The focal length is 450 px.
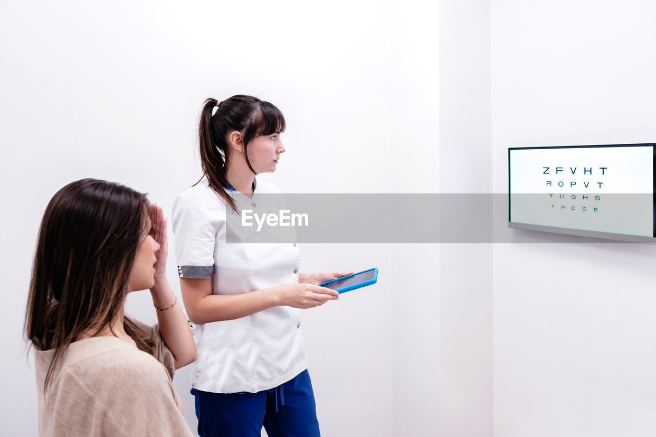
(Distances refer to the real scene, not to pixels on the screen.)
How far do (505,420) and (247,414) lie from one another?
4.79 ft

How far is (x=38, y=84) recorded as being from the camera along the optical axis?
1.57 metres

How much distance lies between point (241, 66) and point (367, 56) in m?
0.67

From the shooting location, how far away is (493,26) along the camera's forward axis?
7.07 ft

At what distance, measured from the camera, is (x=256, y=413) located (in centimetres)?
138

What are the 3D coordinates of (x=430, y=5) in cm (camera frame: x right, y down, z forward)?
(46, -96, 201)

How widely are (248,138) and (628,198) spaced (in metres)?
1.32

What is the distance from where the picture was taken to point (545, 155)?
1849mm

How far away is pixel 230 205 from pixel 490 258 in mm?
1415

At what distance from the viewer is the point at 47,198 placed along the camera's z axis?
5.28 ft

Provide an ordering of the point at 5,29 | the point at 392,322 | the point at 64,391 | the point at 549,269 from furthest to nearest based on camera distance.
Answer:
the point at 392,322 → the point at 549,269 → the point at 5,29 → the point at 64,391

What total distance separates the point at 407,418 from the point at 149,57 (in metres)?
2.06

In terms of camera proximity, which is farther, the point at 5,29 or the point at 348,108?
the point at 348,108

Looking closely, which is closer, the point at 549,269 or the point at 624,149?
the point at 624,149

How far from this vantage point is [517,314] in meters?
2.10

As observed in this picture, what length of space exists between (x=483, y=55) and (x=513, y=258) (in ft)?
3.22

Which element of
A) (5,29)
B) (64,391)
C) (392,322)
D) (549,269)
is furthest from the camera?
(392,322)

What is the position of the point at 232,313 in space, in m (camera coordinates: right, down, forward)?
(-0.28, 0.28, 1.29)

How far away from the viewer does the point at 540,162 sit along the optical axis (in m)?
1.87

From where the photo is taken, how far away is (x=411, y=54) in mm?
2140

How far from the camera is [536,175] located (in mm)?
1891

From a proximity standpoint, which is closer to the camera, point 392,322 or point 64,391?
point 64,391

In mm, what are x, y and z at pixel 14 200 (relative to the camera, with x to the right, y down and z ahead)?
(-1108, -65, 1577)
